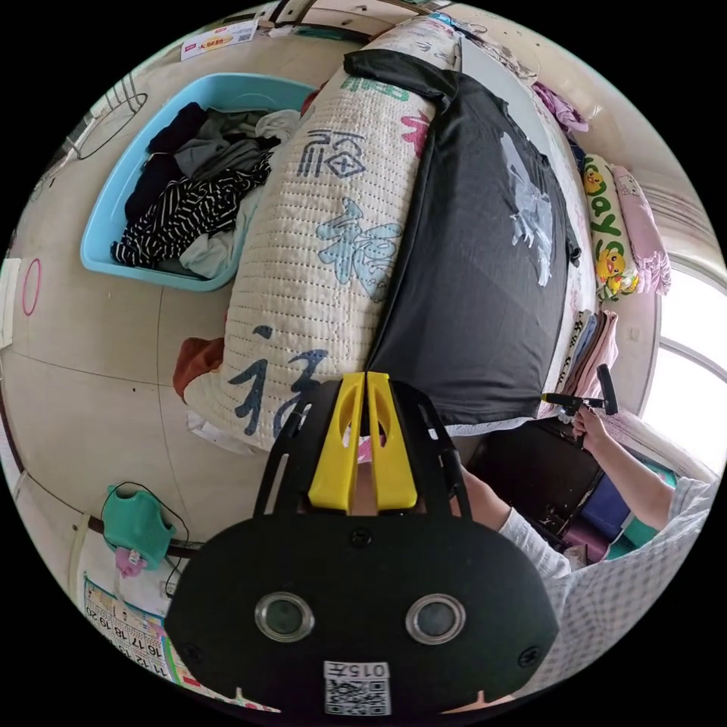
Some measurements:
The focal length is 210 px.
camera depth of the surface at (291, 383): 17 cm.
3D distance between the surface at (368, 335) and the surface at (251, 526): 17 cm.
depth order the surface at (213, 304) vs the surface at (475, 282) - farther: The surface at (213, 304).
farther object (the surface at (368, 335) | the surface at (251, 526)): The surface at (368, 335).
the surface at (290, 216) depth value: 15 cm.
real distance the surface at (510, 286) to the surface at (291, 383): 31 cm.
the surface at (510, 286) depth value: 25 cm.
